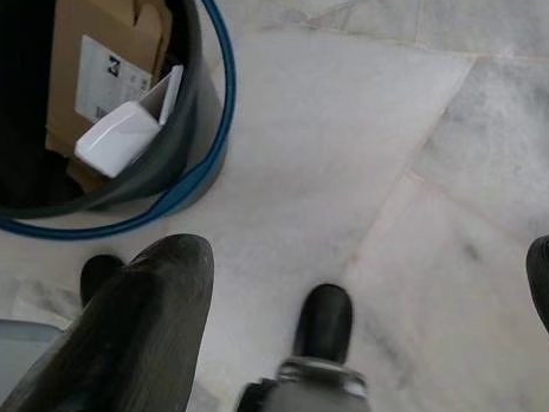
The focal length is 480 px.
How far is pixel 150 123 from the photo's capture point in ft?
1.281

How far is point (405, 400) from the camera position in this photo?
600 mm

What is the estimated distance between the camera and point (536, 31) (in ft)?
2.072

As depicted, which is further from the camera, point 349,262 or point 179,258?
point 349,262

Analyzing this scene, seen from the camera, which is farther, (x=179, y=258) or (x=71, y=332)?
(x=179, y=258)

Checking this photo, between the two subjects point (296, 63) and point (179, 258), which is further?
point (296, 63)

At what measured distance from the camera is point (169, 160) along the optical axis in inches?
17.25

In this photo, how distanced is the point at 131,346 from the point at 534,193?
2.179 ft

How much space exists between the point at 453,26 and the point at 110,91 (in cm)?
45.5

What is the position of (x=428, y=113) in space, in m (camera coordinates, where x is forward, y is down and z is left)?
(0.634, -0.126, -0.208)

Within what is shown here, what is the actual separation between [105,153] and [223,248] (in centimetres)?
28.0

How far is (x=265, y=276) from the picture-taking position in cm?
62.7

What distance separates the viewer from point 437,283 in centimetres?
61.1

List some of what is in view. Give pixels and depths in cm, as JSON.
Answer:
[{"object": "small white box", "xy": [117, 140], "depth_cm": 37.8}]

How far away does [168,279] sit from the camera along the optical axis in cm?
7.7

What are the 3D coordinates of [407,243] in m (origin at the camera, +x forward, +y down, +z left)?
(0.619, 0.049, -0.175)

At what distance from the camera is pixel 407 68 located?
2.102ft

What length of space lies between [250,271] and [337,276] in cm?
11.6
